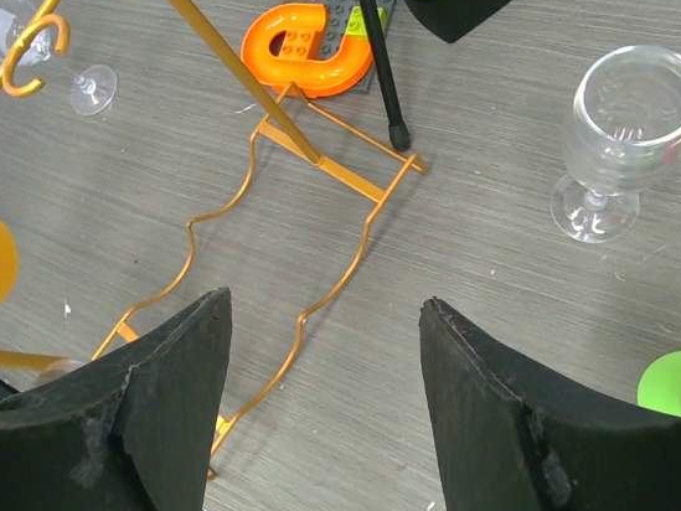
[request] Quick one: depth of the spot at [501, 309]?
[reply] 17.6 in
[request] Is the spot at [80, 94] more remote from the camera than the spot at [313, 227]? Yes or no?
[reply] yes
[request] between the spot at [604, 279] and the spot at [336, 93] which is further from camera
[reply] the spot at [336, 93]
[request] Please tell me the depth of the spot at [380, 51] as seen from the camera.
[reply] 17.6 in
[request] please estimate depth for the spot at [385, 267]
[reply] 19.1 in
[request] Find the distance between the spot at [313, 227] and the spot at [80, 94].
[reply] 14.6 in
